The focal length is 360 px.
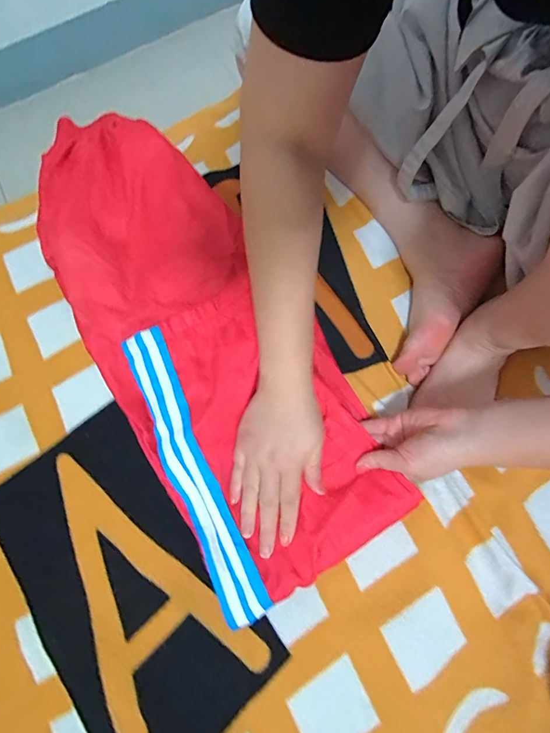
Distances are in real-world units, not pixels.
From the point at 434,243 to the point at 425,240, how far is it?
0.034ft

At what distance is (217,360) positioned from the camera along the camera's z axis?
0.38 metres

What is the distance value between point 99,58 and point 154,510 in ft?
4.72

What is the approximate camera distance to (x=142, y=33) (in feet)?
3.82

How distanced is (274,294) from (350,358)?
0.485 feet

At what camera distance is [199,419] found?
13.80 inches

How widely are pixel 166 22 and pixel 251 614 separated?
162.9cm

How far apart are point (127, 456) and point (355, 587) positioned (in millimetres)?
273

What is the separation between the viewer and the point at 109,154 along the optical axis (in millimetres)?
439

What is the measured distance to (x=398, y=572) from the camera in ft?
1.19

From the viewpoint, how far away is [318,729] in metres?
0.33

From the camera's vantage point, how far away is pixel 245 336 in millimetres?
383

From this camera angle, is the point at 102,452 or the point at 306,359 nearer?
the point at 306,359

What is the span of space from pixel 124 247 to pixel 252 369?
0.685 feet

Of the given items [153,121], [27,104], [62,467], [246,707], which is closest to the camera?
[246,707]

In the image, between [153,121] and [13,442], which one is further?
[153,121]

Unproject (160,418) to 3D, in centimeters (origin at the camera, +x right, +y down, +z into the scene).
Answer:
(-11.2, 5.0, 35.9)

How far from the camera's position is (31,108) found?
1.15 metres

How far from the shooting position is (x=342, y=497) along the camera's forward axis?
14.12 inches

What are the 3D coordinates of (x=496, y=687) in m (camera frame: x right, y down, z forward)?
(0.200, 0.290, 0.333)

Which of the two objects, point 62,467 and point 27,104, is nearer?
point 62,467

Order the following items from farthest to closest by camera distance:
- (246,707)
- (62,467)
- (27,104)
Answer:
(27,104) > (62,467) > (246,707)

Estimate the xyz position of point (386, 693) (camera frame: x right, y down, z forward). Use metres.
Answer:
(0.100, 0.294, 0.333)
